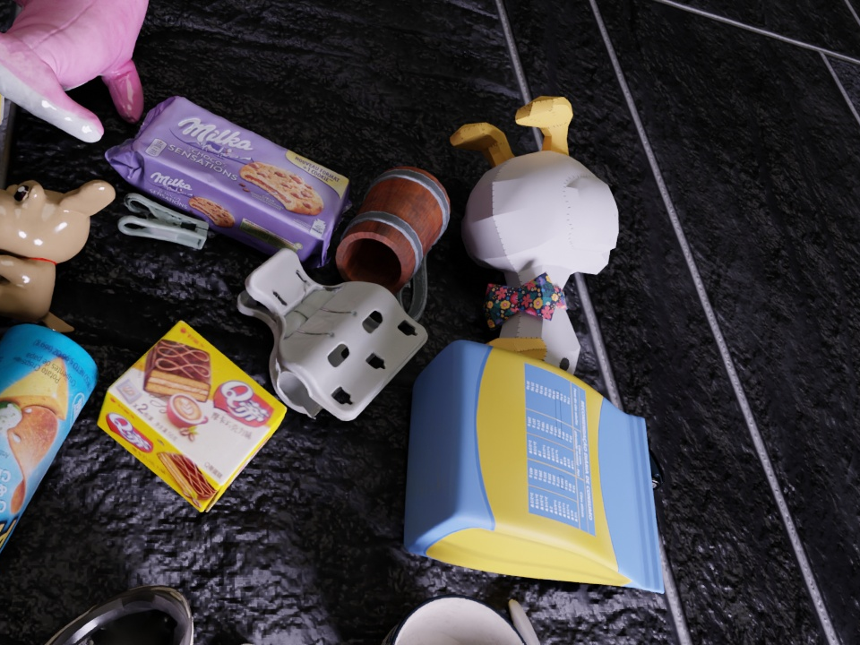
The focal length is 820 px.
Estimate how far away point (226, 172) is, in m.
0.70
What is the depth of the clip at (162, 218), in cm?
69.9
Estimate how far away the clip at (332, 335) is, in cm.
68.7
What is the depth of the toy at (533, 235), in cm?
77.7
